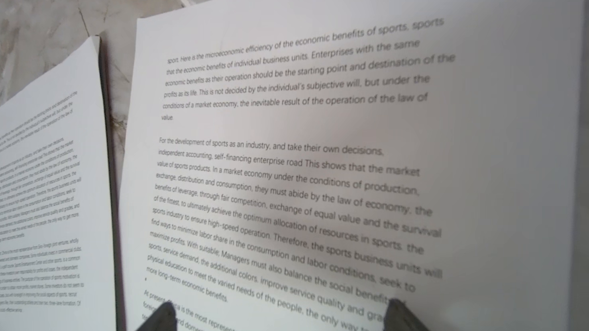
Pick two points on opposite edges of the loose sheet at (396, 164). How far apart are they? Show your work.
Real span ≈ 20.8 cm
Edges: (123, 164), (574, 164)
Span in pixels = 574 − 123 = 451 px
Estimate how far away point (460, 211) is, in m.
0.090
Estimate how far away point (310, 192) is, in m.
0.114
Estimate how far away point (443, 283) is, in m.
0.090
